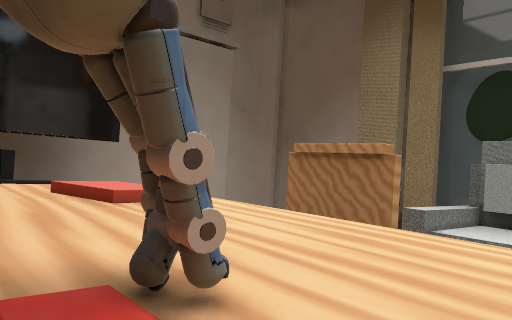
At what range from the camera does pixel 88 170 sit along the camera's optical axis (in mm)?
3255

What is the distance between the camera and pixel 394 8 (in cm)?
320.0

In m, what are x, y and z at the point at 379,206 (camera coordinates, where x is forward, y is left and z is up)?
(1.192, -0.353, -0.133)

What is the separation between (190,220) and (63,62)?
2.745m

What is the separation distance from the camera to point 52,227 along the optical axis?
17.65 inches

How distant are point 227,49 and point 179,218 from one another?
12.936 ft

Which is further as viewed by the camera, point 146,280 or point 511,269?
point 511,269

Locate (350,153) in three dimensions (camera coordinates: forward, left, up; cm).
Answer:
(127.2, -28.8, 2.0)

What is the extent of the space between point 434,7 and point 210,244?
3.272 meters

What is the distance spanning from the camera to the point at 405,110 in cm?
327.3

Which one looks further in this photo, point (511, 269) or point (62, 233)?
point (62, 233)

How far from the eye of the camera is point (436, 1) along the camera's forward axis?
9.804 ft

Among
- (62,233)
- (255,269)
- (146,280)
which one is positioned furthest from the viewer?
(62,233)

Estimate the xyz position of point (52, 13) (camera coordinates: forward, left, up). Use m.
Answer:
(0.191, 0.093, 0.067)

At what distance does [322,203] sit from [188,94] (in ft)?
3.873

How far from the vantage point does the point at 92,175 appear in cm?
327.6

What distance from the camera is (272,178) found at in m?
4.522

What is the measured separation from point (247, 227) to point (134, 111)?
30.5 centimetres

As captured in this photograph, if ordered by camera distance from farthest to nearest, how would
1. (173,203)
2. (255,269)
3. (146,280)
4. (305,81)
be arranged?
1. (305,81)
2. (255,269)
3. (146,280)
4. (173,203)

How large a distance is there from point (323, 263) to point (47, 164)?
3.141 metres

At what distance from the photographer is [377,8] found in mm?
3317

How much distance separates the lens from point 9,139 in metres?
2.901

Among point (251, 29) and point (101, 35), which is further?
point (251, 29)
